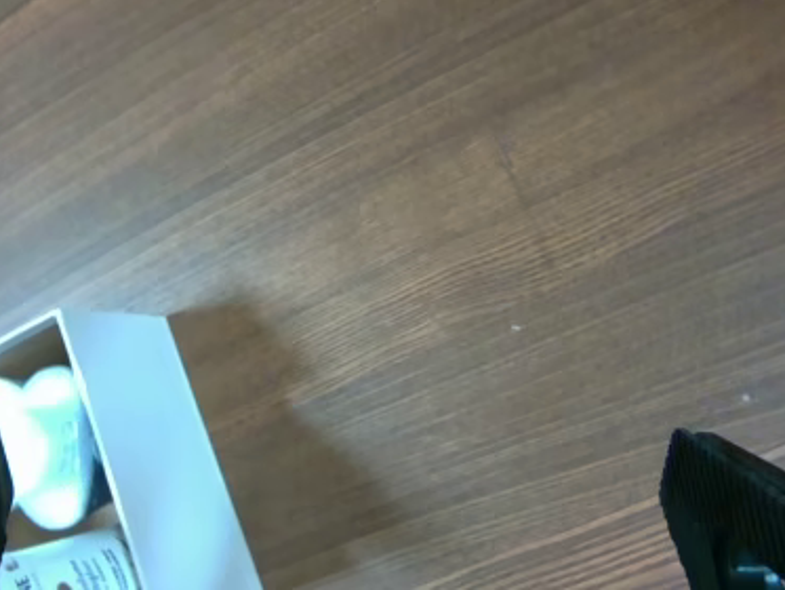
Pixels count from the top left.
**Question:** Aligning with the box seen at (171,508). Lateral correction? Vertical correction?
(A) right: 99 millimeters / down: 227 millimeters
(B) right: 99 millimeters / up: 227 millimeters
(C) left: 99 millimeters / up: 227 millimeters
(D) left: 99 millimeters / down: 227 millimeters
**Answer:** (D) left: 99 millimeters / down: 227 millimeters

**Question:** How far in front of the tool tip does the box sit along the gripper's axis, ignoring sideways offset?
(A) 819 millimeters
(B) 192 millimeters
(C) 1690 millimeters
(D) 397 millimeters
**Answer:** (B) 192 millimeters

